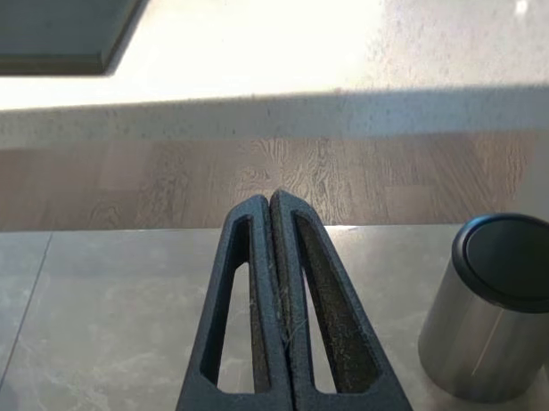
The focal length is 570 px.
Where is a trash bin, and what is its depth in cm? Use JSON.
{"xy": [512, 285], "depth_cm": 86.6}
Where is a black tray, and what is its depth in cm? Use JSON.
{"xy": [5, 0], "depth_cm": 50.5}
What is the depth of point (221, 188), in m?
1.457
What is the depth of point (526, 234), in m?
0.925
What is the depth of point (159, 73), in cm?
41.2
